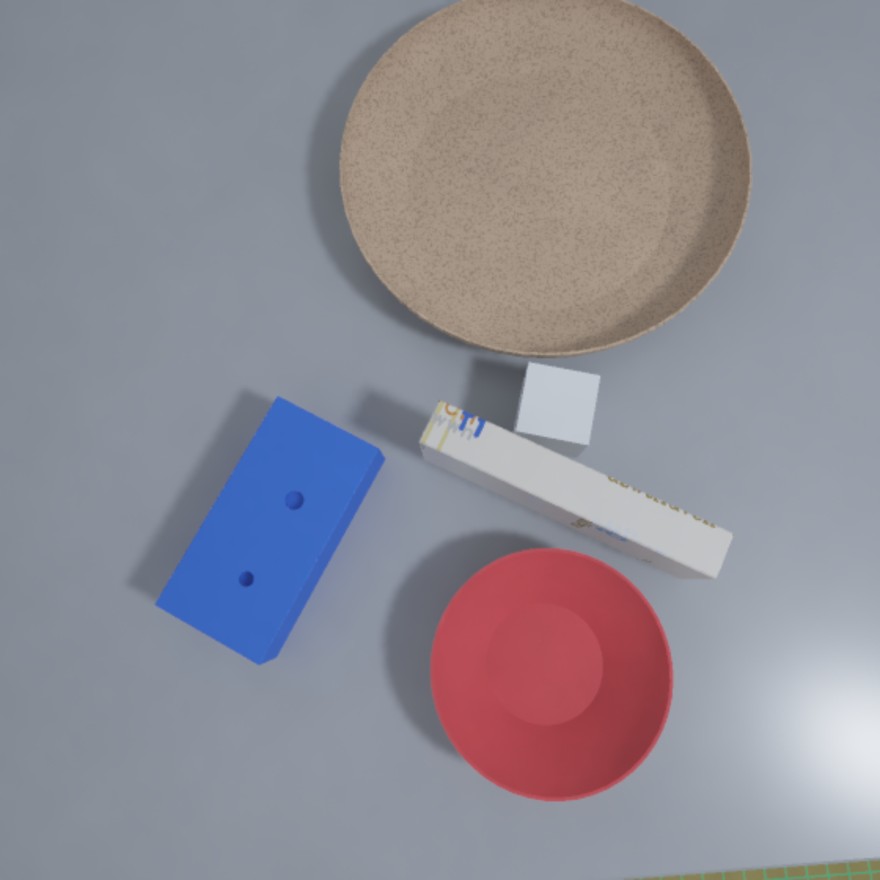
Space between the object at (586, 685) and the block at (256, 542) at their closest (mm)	64
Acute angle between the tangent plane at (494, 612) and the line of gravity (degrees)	48
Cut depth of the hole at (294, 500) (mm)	4
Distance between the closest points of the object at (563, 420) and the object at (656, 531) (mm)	5
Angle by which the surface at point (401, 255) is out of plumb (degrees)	68
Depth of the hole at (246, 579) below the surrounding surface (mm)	6
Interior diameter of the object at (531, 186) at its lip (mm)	216
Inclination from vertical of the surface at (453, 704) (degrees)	41
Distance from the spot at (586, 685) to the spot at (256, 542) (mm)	174
